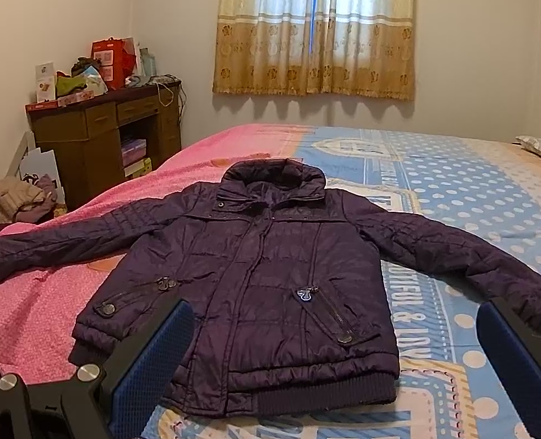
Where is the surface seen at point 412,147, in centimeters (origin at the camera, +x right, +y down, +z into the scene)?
(55.4, -28.4, 123.7)

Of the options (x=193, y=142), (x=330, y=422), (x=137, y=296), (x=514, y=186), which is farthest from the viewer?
(x=193, y=142)

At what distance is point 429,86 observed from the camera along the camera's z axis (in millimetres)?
2024

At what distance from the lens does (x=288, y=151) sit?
46.03 inches

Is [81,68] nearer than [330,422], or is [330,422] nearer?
[330,422]

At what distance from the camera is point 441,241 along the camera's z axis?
1.627 ft

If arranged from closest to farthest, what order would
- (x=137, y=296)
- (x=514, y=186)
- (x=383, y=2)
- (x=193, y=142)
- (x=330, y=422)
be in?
(x=330, y=422) < (x=137, y=296) < (x=514, y=186) < (x=383, y=2) < (x=193, y=142)

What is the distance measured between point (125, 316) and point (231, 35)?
7.647 ft

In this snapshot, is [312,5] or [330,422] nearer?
[330,422]

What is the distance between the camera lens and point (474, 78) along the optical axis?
1897mm

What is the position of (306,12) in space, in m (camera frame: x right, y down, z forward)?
(0.194, -1.411, 2.019)

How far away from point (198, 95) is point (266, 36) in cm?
71.7

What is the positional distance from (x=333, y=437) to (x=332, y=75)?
224.3 cm

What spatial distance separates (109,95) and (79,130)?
0.304 meters

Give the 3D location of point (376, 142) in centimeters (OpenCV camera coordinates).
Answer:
(41.9, -31.2, 129.7)

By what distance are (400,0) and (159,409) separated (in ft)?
7.938

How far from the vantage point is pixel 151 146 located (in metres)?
2.405

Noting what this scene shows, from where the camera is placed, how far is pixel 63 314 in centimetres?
44.6

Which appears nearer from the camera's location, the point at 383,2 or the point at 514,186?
the point at 514,186

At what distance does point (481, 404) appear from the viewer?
0.268 m

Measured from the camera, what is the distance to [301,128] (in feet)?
5.105

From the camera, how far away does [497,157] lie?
3.675ft

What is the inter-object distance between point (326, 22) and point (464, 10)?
0.982 metres
